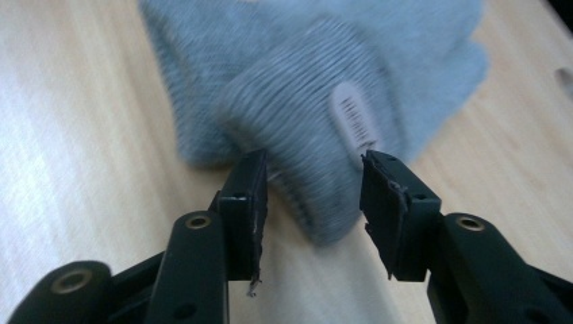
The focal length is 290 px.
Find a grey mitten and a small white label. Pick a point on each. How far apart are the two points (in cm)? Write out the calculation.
Grey mitten: pixel (291, 99), depth ≈ 9.0 cm
Small white label: pixel (353, 118), depth ≈ 9.7 cm
Difference across the image ≈ 2.1 cm
Depth difference = 9.7 - 9.0 = 0.7 cm
Total distance = √(difference across the image² + depth difference²) = √(2.1² + 0.7²) = 2.2 cm
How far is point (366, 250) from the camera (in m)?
0.15
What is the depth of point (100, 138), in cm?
12.3
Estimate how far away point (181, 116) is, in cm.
13.4
